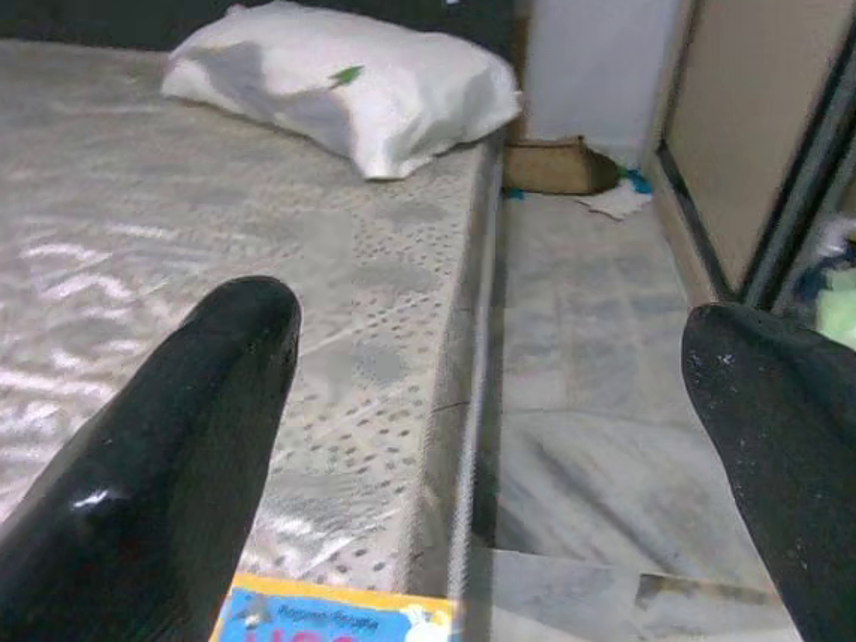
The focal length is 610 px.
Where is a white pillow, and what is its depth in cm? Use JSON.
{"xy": [385, 95], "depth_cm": 92.7}
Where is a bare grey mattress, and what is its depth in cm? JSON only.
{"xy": [120, 199], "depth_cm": 84.7}
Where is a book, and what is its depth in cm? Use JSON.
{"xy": [265, 611], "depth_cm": 39.9}
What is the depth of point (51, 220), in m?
0.794
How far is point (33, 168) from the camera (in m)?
0.912
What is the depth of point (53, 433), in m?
0.514
